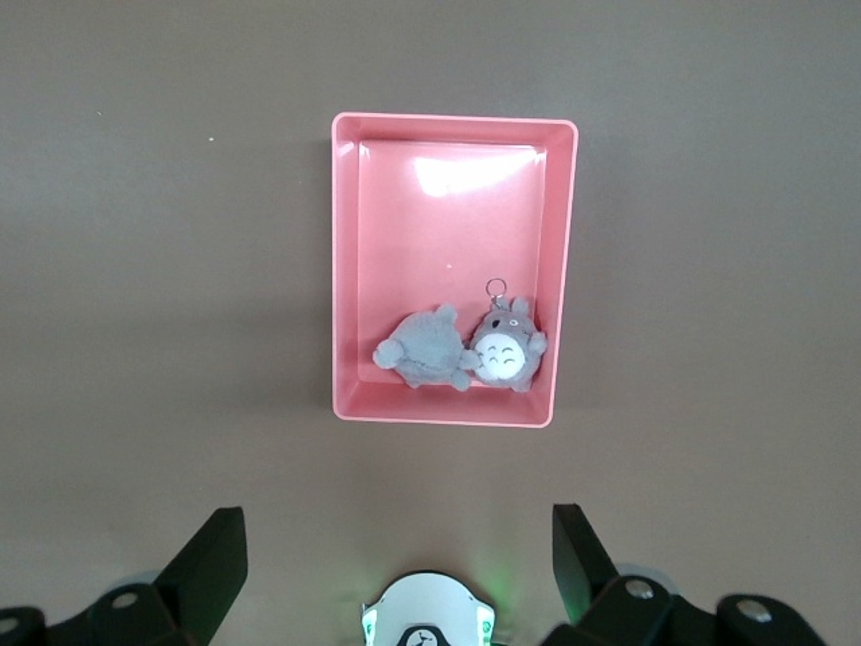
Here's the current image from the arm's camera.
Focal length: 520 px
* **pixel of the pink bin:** <346, 269>
